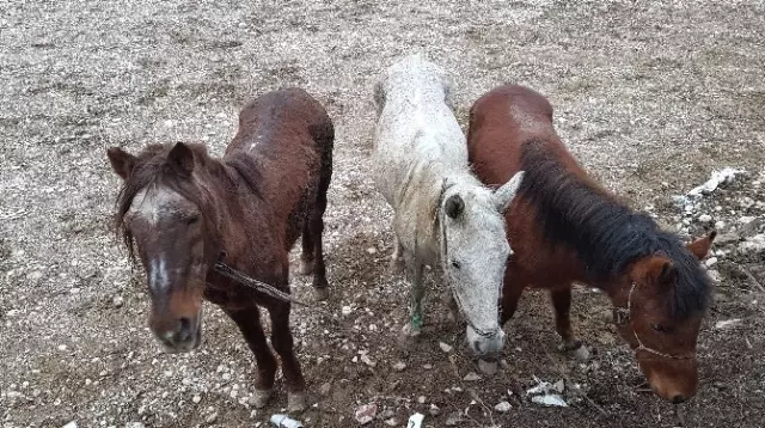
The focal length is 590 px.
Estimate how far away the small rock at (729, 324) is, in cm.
482.0
